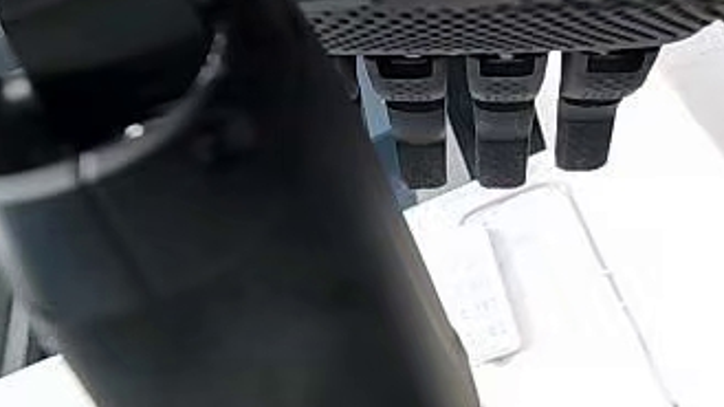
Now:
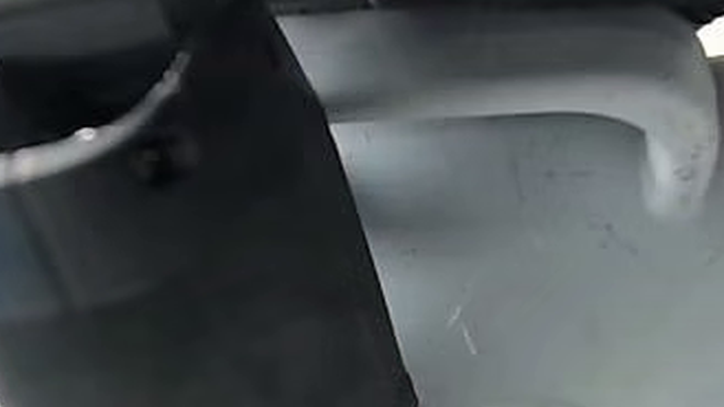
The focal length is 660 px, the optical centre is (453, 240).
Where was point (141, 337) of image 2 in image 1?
on the gripper
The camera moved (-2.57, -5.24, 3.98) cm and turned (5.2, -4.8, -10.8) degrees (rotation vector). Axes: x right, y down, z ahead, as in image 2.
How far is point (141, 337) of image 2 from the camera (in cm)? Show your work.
Match in image 1: it moves with the camera, so can't triangulate
Estimated depth: about 5.2 cm
